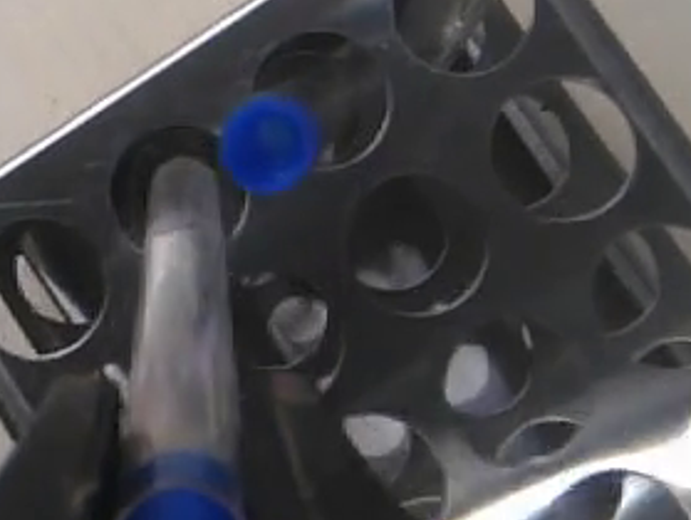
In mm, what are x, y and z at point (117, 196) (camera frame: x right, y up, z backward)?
(-33, 9, -177)

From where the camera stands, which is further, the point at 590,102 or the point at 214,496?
the point at 590,102

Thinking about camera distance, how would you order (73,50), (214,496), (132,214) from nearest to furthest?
(214,496) < (132,214) < (73,50)

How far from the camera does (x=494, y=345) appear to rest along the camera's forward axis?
0.189 meters

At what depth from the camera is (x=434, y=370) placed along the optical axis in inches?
7.34

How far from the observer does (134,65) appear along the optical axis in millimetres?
254

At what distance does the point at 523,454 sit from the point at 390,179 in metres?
0.045

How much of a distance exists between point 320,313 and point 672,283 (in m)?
0.052

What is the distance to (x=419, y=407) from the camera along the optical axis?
0.614 ft

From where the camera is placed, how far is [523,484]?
19.0 centimetres

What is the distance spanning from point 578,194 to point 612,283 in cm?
1.4

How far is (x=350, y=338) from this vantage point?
0.608ft

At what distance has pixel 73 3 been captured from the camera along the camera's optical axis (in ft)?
0.829

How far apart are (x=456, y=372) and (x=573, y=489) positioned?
24 millimetres

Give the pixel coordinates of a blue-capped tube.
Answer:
(177, 340)

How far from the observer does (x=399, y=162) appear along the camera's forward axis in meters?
0.181

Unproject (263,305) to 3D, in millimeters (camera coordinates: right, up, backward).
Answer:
(-12, -7, -184)
